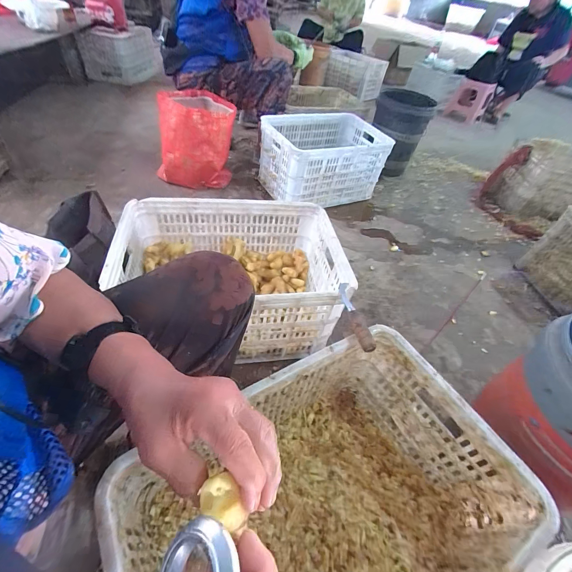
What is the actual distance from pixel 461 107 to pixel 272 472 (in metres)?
2.87

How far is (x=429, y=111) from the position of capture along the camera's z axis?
131.8 cm

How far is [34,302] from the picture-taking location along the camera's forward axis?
294 mm

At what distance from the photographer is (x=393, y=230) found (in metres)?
1.28

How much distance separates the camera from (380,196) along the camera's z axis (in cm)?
144.0

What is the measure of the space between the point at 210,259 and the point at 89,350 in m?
0.17

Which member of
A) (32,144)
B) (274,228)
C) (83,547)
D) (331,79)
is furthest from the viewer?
(331,79)

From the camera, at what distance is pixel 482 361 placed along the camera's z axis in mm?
854

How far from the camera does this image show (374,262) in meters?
1.12

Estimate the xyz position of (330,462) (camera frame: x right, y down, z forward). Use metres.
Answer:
(0.088, 0.353, 0.568)

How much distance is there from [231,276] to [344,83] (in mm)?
2461

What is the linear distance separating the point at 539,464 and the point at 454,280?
2.270 ft

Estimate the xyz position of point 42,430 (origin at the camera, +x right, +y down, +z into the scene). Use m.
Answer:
(-0.265, 0.158, 0.310)

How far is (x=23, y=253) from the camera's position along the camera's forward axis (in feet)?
0.92

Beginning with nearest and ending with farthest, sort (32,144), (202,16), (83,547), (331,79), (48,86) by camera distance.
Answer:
1. (83,547)
2. (202,16)
3. (32,144)
4. (48,86)
5. (331,79)

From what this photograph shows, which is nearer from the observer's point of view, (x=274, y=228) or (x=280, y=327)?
(x=280, y=327)

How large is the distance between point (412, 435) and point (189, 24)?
1426 mm

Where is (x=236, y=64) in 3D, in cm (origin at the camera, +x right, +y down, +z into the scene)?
(-18.3, -81.0, 104.2)

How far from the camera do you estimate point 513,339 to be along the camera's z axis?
3.026 ft

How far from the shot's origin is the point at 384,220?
1.32 m

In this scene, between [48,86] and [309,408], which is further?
[48,86]

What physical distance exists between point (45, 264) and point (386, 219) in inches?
50.80

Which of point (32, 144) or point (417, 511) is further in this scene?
point (32, 144)
